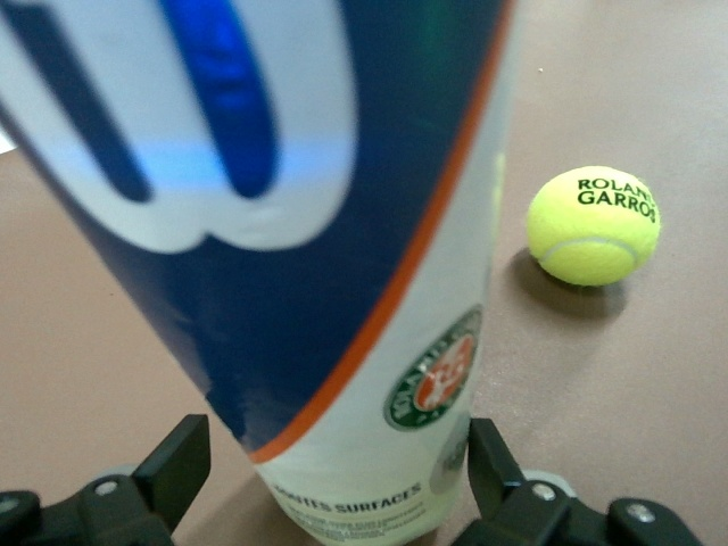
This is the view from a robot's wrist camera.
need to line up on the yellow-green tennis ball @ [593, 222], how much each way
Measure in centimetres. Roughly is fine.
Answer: 12 centimeters to the right; 8 centimeters up
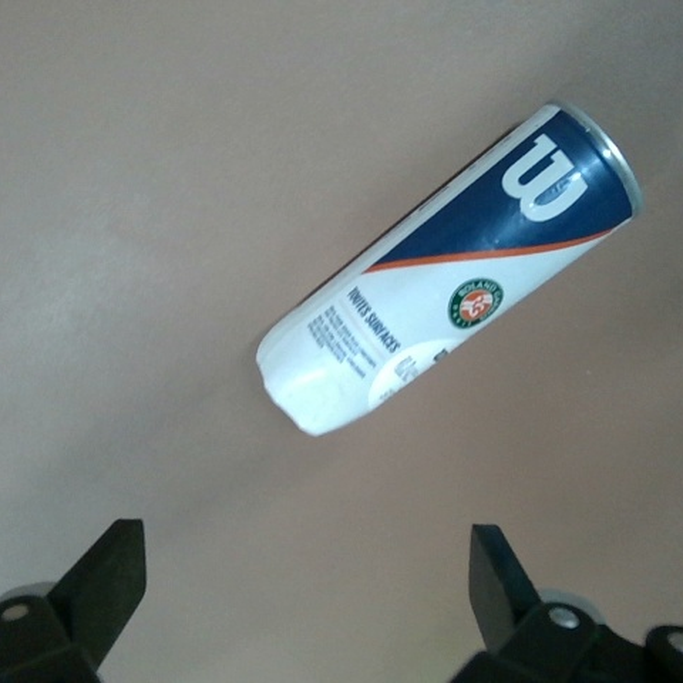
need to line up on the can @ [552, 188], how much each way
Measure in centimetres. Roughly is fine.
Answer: 11 centimeters to the right; 13 centimeters up
